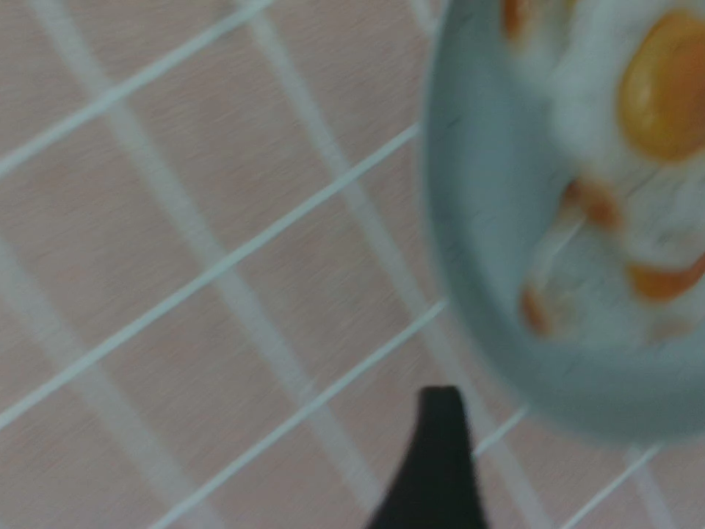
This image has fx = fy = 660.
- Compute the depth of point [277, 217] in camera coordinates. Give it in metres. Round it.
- 0.19 metres
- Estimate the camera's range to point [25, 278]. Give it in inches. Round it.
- 7 inches
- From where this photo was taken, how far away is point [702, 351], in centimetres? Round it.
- 25 centimetres
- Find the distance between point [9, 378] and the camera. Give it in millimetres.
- 170 millimetres
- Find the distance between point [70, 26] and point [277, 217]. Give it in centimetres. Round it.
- 7 centimetres
